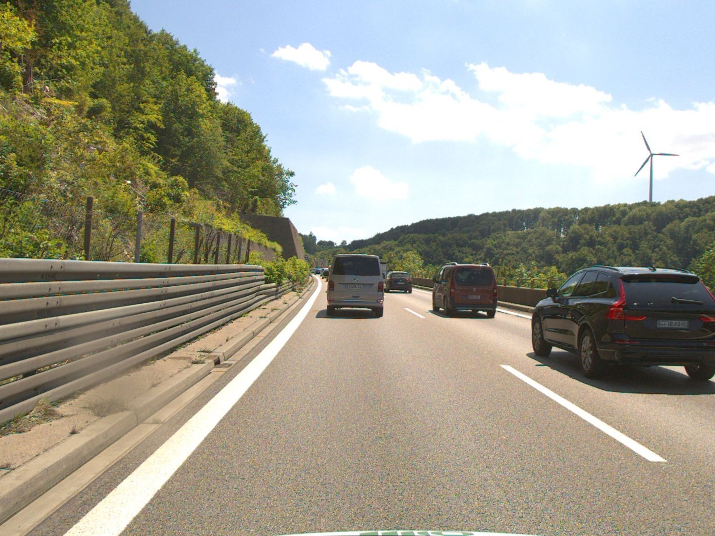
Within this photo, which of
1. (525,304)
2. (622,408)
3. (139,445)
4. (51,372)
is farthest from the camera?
(525,304)

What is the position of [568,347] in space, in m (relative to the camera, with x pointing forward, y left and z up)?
(12.09, -3.55, -1.28)

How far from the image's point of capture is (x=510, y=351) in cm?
1383

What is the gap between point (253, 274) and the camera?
71.0 ft

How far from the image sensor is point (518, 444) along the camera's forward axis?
640 centimetres

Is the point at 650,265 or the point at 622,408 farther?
the point at 650,265

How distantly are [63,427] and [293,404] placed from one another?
8.70ft

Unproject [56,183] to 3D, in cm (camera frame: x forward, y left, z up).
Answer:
(1600, 659, 176)

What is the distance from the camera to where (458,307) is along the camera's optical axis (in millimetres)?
24668

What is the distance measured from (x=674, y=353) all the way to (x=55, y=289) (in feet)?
23.0

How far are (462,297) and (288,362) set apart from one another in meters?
13.5

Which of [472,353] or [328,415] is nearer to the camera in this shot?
[328,415]

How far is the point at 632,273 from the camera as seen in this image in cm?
997

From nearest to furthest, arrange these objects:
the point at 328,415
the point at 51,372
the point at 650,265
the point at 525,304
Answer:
the point at 51,372, the point at 328,415, the point at 650,265, the point at 525,304

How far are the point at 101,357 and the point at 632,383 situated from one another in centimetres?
692

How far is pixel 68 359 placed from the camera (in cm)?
703

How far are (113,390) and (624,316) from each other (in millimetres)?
6563

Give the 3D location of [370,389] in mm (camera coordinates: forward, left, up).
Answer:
(9179, -162, -1477)

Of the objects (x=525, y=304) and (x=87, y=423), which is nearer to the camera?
(x=87, y=423)

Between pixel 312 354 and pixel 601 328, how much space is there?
498cm

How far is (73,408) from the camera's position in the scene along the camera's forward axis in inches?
278

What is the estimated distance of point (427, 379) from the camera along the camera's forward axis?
33.1 feet

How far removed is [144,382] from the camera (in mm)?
8791
